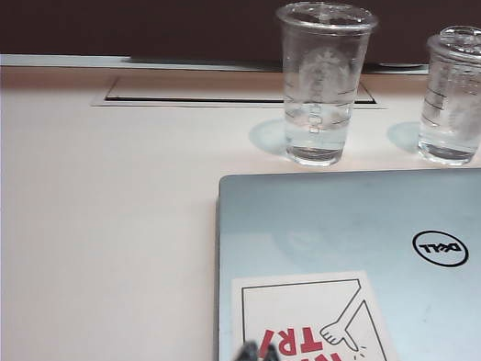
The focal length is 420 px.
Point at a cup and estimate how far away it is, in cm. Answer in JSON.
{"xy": [325, 35], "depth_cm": 36.6}
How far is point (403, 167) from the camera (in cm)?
46.0
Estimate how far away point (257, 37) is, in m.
0.66
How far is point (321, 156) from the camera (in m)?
0.44
